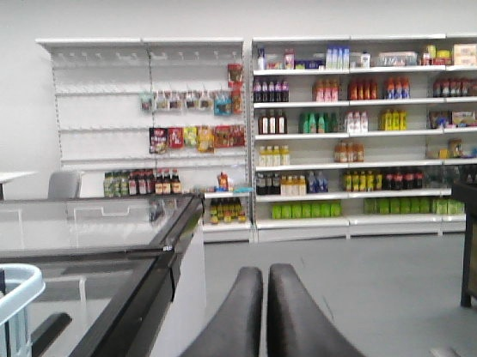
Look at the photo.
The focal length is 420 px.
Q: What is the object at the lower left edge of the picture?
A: It is a light blue plastic basket with a white rim.
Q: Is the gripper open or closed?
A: Closed, or very nearly so.
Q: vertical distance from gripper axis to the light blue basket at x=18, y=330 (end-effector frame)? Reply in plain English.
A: I'd say 0.208 metres down.
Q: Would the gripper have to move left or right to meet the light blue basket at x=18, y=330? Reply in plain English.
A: My answer: left.
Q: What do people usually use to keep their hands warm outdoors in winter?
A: Gloves or mittens.
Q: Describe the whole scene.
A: This looks like a small shop or a mock store with white shelves along the back wall. The shelves on the right hold rows of colourful bottles and packages, while hanging packets and more bottles are on the left. A dark-framed counter with a glassy top is in the left foreground, and the floor is grey.
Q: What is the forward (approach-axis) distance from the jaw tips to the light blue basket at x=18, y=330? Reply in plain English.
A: 0.234 metres in the pointing direction.
